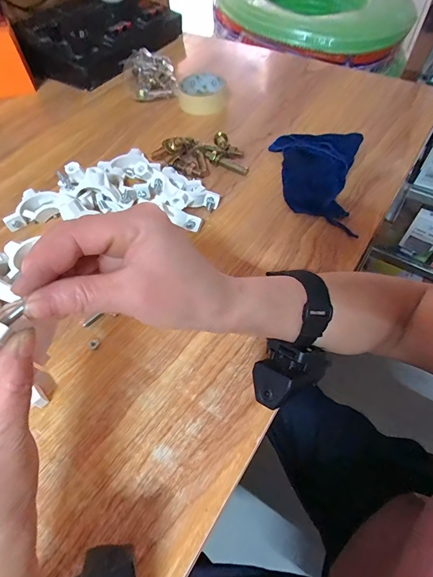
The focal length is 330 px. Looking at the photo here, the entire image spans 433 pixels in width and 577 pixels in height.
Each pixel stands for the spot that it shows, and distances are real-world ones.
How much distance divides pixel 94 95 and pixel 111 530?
26.55 inches

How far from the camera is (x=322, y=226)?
15.73 inches

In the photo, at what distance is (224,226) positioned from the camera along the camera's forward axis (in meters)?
0.41

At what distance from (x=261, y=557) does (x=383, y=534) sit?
0.59 meters

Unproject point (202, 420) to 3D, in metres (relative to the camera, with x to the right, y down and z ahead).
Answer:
(-0.012, 0.113, 0.281)

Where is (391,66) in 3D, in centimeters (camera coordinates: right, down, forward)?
(45.8, -58.2, 86.0)

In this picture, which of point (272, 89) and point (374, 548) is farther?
point (272, 89)

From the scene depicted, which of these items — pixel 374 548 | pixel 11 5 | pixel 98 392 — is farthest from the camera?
pixel 11 5

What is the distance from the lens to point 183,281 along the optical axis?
0.571 ft

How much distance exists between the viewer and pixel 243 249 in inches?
15.37

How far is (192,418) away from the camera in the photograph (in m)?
0.28

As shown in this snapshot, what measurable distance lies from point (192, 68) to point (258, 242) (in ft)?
2.09

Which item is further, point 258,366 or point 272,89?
point 272,89

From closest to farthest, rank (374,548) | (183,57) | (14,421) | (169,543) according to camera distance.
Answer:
(14,421)
(169,543)
(374,548)
(183,57)

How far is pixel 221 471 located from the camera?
26.0 centimetres

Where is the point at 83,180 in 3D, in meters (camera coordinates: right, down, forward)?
(-0.166, -0.134, 0.409)

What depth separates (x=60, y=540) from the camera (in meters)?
0.24

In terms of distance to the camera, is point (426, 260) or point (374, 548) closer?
point (374, 548)

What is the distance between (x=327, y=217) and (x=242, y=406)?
9.96 inches

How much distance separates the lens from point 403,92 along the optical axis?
0.58 metres

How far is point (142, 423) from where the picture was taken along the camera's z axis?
0.28 metres

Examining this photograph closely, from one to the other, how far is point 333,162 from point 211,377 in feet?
1.04

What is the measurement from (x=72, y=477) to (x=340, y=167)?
17.54 inches
